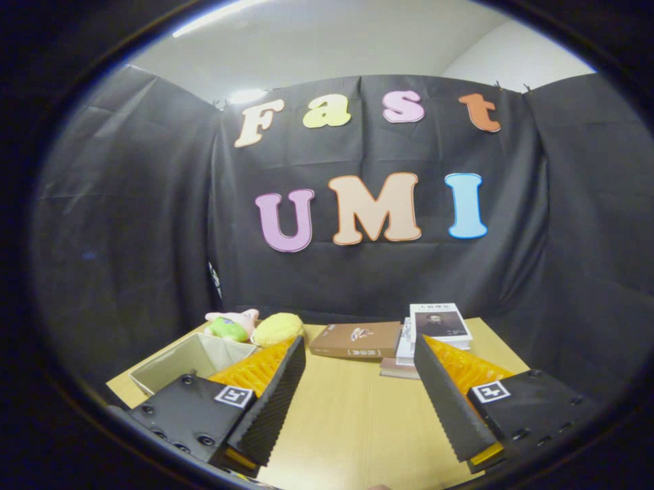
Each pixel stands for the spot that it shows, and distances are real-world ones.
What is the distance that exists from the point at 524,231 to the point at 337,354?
3.051 feet

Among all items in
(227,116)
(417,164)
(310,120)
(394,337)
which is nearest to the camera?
(394,337)

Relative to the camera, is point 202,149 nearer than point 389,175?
No

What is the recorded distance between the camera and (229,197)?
110.3 cm

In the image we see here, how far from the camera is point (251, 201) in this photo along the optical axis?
42.37 inches

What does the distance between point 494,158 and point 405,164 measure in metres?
0.428

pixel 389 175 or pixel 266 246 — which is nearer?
pixel 389 175

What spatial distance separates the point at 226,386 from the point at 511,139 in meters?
1.250

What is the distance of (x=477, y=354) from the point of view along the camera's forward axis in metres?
0.461

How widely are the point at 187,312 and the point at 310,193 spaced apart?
86.1 centimetres

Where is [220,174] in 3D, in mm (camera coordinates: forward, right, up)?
(1087, -605, 444)

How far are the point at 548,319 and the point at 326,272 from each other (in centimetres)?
106.3

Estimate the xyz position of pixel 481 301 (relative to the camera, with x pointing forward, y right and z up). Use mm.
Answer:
(757, 646, -274)

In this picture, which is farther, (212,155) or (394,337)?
(212,155)

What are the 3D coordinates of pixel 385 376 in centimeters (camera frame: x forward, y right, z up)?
(45.3, 13.3, -37.9)

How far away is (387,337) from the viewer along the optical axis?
55.2 cm

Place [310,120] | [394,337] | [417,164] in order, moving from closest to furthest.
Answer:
[394,337], [417,164], [310,120]

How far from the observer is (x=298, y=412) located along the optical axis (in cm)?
35.2

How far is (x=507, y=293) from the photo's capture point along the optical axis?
71.9cm

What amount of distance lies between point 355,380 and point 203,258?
3.140 ft

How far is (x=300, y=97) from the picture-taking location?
955mm

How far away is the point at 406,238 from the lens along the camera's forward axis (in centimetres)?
87.1

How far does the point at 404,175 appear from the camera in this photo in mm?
848
